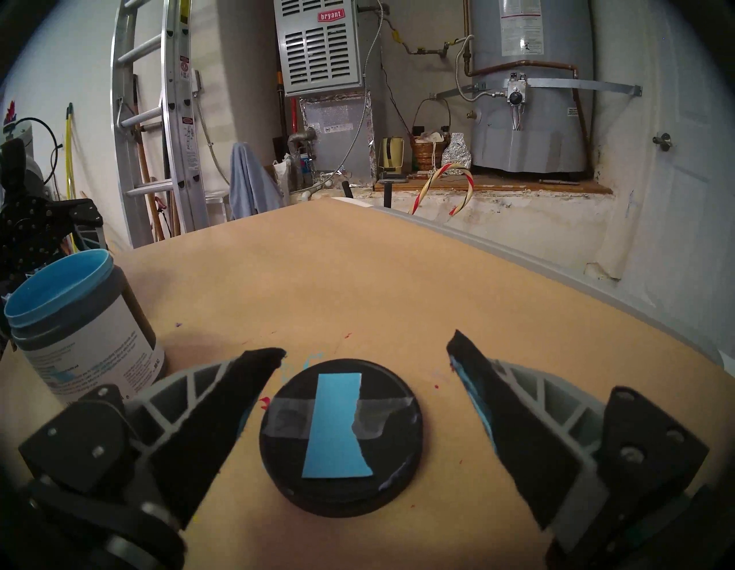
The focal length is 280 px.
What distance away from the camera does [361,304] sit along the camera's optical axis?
0.688 feet

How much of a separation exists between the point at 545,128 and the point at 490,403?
1477 millimetres

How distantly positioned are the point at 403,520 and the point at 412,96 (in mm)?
2029

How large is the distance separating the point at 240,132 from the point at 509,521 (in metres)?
1.635

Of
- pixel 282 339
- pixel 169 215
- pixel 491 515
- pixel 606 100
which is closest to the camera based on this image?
pixel 491 515

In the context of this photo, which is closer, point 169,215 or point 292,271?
point 292,271

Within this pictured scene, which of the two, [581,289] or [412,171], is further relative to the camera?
[412,171]

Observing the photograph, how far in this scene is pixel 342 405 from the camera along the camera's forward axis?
125mm

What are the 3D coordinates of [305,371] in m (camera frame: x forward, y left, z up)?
(0.144, 0.030, -0.049)

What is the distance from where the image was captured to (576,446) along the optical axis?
0.167ft

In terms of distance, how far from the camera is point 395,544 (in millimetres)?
83

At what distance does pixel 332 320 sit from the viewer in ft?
0.642

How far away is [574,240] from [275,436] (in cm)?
155.7

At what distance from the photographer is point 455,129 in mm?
1594

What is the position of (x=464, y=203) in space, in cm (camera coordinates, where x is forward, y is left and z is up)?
(118.2, -44.0, 32.5)

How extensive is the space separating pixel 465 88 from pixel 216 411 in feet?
5.646

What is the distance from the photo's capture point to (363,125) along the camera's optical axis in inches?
52.79

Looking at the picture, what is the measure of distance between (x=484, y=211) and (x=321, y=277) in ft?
3.927

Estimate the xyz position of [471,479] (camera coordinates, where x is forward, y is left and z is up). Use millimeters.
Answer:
(101, -43, -81)

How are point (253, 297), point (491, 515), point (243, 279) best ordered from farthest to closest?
point (243, 279) → point (253, 297) → point (491, 515)

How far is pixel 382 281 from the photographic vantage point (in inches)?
9.21

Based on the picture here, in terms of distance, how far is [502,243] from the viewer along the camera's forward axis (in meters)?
1.303

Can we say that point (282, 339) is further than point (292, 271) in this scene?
No
